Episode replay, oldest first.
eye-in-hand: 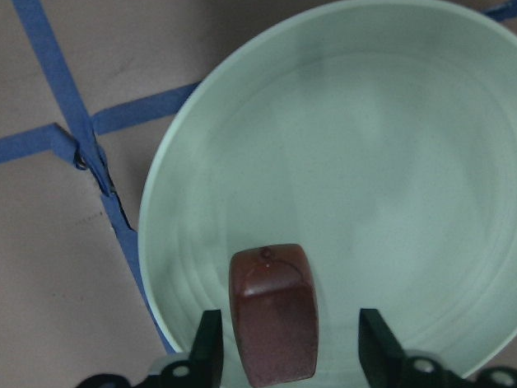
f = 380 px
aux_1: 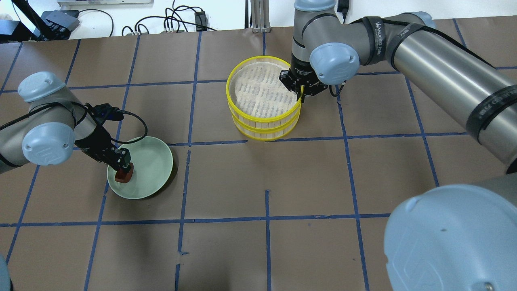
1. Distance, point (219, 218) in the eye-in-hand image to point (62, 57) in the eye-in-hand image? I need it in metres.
0.092
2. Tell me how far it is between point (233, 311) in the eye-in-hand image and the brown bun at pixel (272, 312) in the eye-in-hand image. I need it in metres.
0.016
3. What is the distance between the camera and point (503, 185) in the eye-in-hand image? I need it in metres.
0.184
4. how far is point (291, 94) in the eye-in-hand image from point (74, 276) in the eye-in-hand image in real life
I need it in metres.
0.133
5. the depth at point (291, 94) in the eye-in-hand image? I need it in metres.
0.160
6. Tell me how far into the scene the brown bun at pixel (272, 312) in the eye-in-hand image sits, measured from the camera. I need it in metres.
0.149
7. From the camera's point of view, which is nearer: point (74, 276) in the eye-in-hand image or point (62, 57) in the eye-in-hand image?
point (62, 57) in the eye-in-hand image
